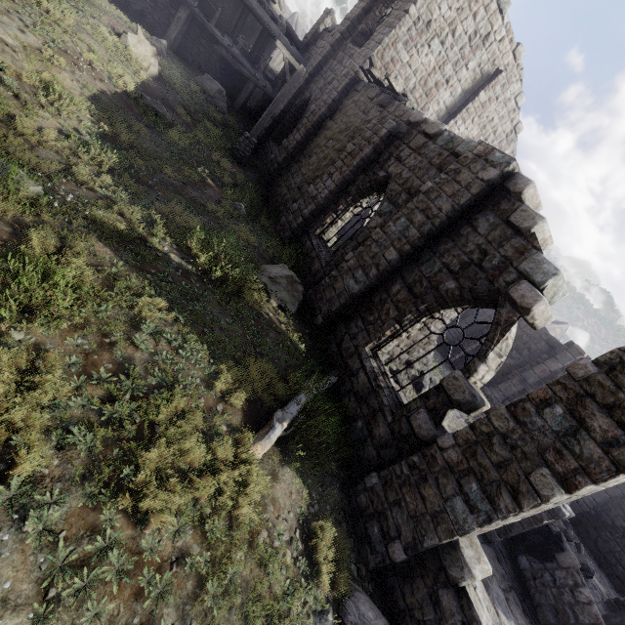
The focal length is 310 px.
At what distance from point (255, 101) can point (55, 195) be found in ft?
88.8

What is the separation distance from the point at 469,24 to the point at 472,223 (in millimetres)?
12187

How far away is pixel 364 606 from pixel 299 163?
14.9m

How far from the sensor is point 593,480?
406cm

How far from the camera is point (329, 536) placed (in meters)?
5.18

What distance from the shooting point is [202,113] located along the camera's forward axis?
14797 millimetres

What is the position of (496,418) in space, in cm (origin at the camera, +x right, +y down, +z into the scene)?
(296, 170, 502)

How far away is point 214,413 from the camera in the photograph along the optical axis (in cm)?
473

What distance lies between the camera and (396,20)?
12.5 metres

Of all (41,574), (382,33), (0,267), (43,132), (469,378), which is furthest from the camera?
(382,33)

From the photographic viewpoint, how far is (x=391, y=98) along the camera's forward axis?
11.1m

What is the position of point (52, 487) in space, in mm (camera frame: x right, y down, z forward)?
(-2333, 1571, 2801)

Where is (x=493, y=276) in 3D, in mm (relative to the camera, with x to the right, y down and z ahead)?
(3632, -715, 6266)

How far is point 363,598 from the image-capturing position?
4.86 m

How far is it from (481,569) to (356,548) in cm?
201

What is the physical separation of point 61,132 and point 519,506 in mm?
12139

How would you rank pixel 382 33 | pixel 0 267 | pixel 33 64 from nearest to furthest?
pixel 0 267 → pixel 33 64 → pixel 382 33

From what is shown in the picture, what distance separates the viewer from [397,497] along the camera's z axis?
561 centimetres

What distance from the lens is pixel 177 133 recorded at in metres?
11.7

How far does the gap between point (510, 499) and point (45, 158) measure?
35.5 feet

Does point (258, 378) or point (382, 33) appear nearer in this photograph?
point (258, 378)

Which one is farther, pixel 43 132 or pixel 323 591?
pixel 43 132
